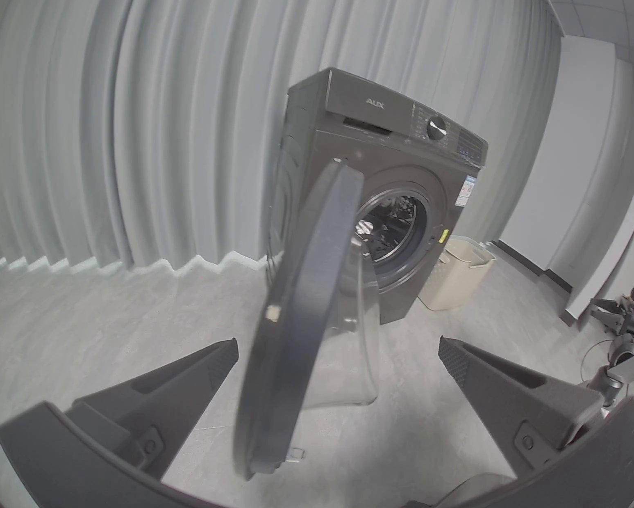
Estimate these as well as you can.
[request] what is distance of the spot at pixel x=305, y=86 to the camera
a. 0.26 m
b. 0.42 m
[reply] b.
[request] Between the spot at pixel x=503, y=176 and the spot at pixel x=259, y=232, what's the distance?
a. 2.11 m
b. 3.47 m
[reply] a.
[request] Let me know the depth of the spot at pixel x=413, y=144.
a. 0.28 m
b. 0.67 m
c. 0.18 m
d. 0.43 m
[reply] d.
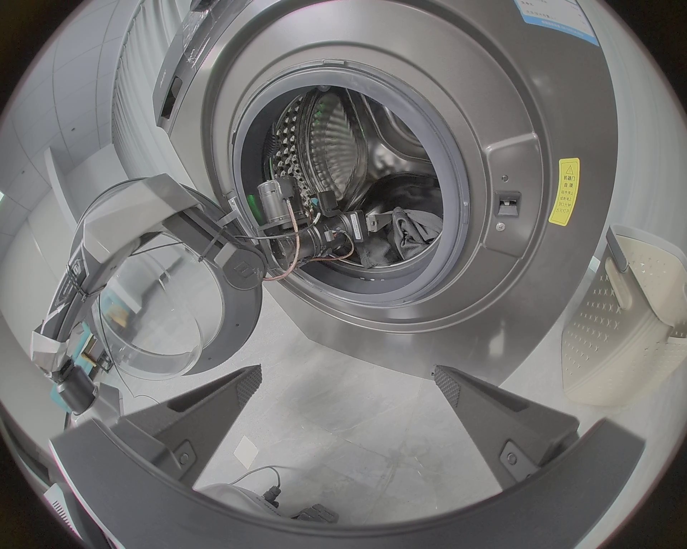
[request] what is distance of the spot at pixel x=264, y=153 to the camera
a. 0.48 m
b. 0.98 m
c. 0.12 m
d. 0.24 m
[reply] d.
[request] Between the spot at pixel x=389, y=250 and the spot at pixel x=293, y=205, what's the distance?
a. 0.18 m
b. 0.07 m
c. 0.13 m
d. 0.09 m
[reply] a.
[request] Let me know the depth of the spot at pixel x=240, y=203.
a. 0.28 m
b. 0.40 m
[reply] a.
